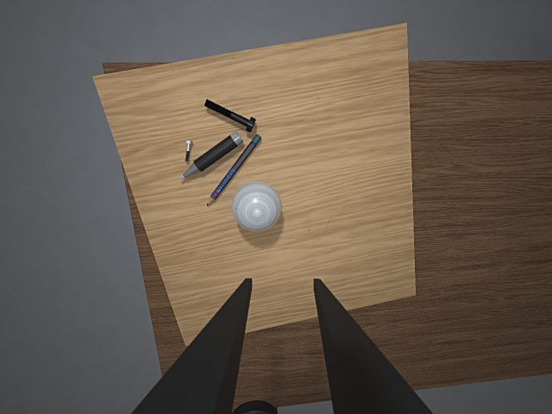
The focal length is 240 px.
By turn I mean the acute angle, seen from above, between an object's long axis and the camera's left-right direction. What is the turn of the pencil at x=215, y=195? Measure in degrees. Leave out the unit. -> 51
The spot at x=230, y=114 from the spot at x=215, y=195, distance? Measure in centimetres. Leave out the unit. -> 11.0
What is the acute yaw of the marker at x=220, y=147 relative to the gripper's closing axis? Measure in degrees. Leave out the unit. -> 34
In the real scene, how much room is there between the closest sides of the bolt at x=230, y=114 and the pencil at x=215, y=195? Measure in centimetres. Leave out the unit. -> 0.7
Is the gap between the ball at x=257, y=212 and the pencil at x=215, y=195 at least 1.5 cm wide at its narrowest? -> yes
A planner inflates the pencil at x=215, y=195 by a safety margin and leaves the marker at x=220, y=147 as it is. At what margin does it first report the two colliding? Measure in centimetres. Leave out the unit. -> 0.8
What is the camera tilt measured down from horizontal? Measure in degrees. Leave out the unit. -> 75
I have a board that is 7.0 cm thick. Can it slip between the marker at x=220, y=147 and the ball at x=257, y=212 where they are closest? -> no
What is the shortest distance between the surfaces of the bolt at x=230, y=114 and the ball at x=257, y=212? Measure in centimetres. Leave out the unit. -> 6.5
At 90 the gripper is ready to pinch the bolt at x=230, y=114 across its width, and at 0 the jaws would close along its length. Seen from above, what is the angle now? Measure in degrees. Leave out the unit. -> 25
